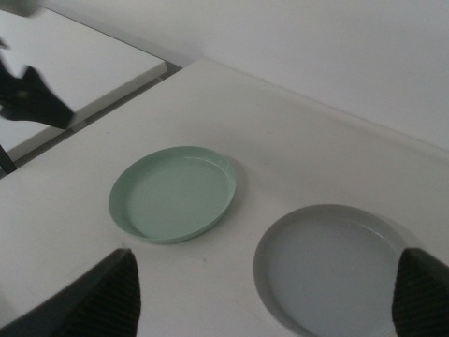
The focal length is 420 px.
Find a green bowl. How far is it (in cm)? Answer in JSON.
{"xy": [175, 195], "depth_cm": 62.5}
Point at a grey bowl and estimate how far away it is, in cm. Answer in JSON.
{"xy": [334, 267], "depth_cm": 51.3}
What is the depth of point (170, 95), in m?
0.812
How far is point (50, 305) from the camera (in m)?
0.085
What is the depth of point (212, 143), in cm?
69.6
